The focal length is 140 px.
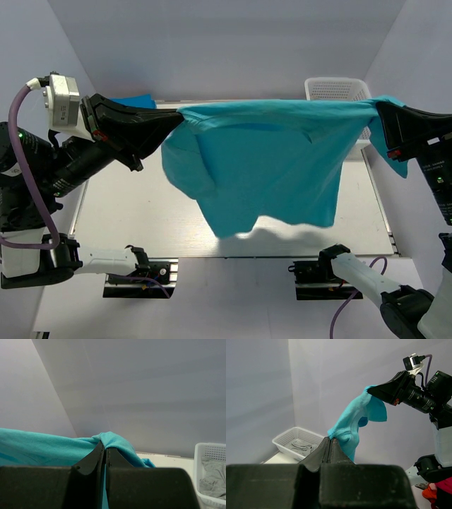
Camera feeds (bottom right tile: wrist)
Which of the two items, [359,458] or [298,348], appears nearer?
[298,348]

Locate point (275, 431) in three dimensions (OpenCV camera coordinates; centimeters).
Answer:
(-44.4, 4.5, 100.5)

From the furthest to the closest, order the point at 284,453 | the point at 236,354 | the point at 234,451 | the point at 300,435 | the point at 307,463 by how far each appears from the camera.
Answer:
1. the point at 300,435
2. the point at 284,453
3. the point at 234,451
4. the point at 236,354
5. the point at 307,463

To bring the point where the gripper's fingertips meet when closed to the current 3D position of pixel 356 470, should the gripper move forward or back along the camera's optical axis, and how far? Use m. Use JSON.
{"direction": "back", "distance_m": 0.116}

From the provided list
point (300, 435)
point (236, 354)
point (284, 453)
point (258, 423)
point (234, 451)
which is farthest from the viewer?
point (300, 435)

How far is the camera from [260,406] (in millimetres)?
838

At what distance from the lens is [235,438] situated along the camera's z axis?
0.753 metres

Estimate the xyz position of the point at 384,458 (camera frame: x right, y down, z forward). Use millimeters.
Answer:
(321, 225, 930)

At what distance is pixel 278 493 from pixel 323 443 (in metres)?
0.094

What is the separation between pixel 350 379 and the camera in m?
0.804

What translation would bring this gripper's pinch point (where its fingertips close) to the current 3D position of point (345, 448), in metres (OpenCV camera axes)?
(0.016, 0.011, 0.019)

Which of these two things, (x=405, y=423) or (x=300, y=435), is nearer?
(x=405, y=423)

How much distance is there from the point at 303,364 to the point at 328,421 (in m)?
0.417

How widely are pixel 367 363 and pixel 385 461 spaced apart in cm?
62.4

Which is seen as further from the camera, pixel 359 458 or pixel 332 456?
pixel 359 458

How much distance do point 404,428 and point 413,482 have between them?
0.312 meters

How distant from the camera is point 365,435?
0.917 metres

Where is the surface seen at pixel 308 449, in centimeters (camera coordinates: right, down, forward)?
(-21.2, 18.2, 105.5)

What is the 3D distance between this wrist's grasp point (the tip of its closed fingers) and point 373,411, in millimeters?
340

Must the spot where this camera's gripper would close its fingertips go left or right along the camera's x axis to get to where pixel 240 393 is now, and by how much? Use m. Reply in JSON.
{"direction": "left", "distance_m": 0.491}

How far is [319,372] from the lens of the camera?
87.2 cm

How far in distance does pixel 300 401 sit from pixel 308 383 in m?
0.174

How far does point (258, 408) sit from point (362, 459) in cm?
76.9

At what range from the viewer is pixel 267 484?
3.2 cm

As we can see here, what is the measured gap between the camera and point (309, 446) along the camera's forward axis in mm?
1084

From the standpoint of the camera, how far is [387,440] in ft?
2.834

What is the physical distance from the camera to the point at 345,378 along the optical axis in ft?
2.674
